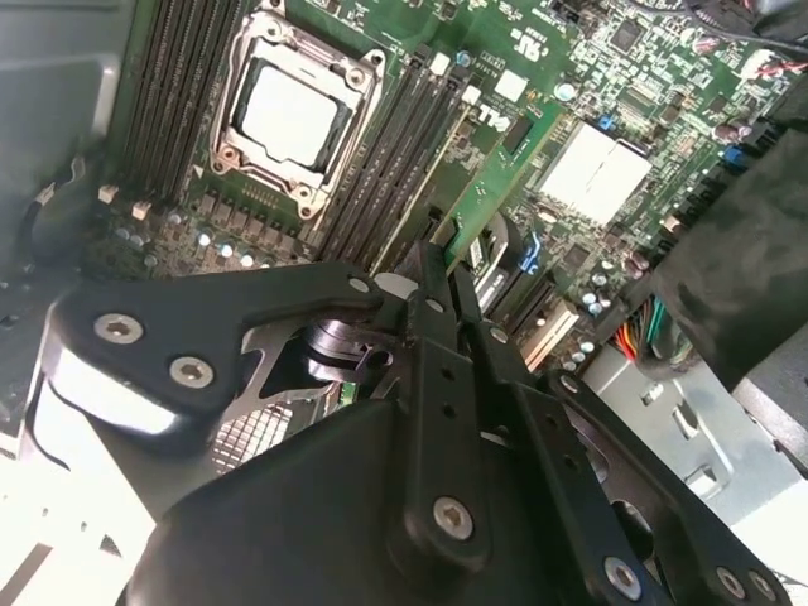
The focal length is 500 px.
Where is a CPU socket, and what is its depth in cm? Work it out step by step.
Location: (298, 104)
Edge pixels: (254, 178), (321, 42)
Size in pixels = sqrt((321 - 254)^2 + (178 - 42)^2) = 152 px
True size ≈ 8.2 cm
Depth = focal length * true size / size in pixels = 500 * 8.2 / 152 = 27.0 cm
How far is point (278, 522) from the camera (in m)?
0.063
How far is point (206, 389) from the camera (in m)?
0.073
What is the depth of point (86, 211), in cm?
30.3
